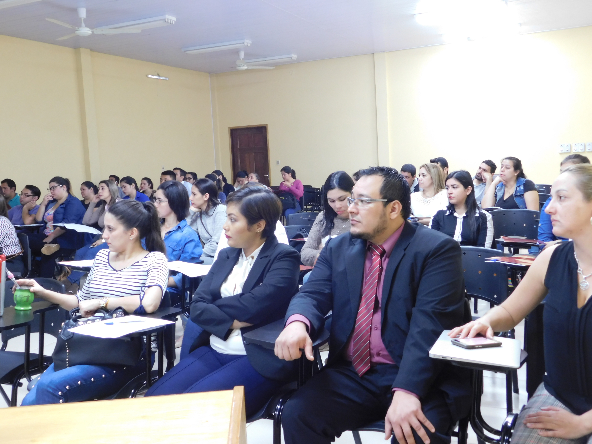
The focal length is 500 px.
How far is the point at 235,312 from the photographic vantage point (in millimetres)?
1938

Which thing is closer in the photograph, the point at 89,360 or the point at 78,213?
the point at 89,360

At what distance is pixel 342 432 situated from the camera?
67.4 inches

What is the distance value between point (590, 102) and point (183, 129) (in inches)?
316

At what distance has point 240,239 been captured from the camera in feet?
6.99

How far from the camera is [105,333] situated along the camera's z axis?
5.74 feet

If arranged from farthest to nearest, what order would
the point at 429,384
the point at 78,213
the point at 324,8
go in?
the point at 324,8 → the point at 78,213 → the point at 429,384

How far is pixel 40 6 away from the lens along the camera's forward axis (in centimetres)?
652

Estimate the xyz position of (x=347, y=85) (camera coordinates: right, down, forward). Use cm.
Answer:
(109, -287, 1064)

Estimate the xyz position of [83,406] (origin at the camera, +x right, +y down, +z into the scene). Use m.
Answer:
(-0.54, 0.47, 1.28)

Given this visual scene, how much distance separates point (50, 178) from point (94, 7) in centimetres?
321

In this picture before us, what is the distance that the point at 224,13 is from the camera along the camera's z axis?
23.6 feet

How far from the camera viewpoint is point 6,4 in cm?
573

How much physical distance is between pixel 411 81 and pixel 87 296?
888 cm

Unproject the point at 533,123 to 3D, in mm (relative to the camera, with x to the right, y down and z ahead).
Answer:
(4327, -1800, 9180)

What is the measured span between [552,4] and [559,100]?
83.7 inches

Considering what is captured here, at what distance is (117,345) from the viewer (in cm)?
193

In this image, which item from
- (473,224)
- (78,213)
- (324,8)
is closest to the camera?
(473,224)

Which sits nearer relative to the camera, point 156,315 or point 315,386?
point 315,386

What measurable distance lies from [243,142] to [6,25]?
5.61 m

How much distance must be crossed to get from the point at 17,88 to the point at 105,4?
2.50 m

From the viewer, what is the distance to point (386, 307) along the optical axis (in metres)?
1.71

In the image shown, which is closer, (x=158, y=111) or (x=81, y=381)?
(x=81, y=381)
